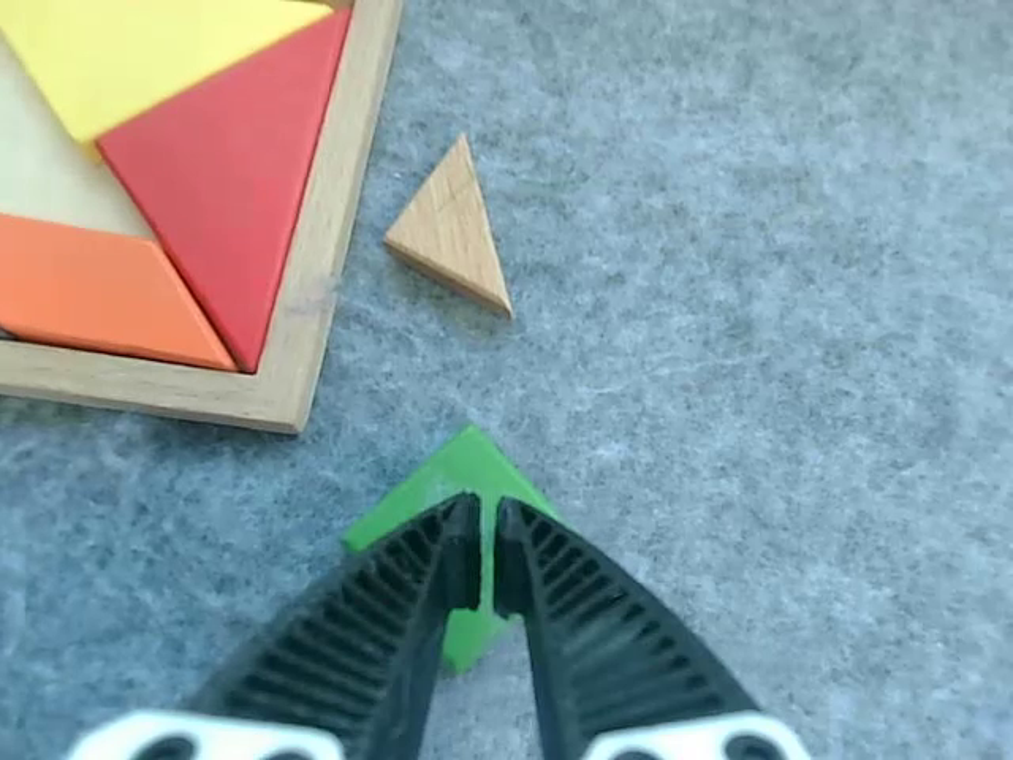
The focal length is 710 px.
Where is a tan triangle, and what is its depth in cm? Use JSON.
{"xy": [451, 230], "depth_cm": 16.1}
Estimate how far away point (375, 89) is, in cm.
17.3
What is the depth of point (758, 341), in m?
0.167
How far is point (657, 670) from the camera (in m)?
0.086
